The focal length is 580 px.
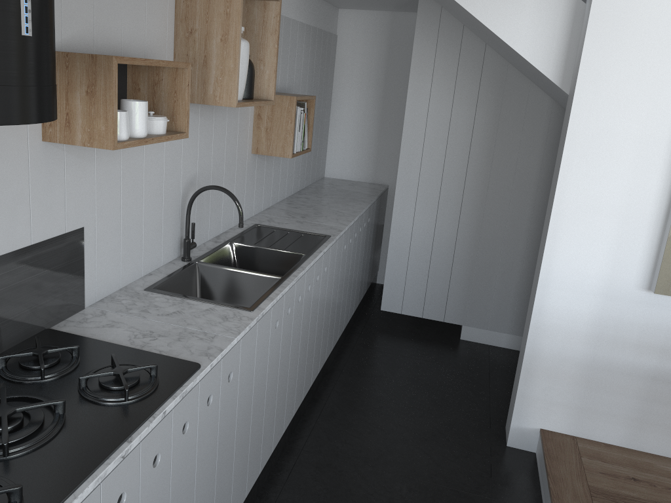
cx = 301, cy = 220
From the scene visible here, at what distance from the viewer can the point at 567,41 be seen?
8.61 ft

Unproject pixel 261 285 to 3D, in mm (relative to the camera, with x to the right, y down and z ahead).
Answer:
(-174, 281, 2509)

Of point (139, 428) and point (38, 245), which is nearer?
point (139, 428)

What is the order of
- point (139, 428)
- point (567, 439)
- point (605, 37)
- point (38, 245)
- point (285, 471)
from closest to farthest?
point (139, 428) < point (38, 245) < point (605, 37) < point (285, 471) < point (567, 439)

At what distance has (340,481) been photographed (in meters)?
2.59

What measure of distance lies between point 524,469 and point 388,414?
2.34ft

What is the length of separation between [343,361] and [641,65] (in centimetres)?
230

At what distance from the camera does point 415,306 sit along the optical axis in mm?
4191

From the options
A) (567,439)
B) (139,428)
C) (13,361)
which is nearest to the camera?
(139,428)

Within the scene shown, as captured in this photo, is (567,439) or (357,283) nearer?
(567,439)

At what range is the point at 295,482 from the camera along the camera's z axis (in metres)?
2.56

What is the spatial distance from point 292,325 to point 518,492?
1.27m

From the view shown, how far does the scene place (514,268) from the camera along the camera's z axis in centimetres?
393

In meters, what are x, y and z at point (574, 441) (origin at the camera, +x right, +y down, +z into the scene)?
(1.31, 1.06, 2.79)

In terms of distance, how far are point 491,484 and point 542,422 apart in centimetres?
44

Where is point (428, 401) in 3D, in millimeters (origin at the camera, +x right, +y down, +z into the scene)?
(726, 1030, 3301)

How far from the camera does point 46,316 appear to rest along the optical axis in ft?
6.06

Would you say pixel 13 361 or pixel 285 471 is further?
pixel 285 471

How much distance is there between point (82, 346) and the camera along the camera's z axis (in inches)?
69.1

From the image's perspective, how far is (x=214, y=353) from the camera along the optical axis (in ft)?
5.86

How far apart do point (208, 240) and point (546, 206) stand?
224 centimetres

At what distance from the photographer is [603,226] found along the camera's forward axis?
2.59m

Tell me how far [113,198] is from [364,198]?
8.21 ft
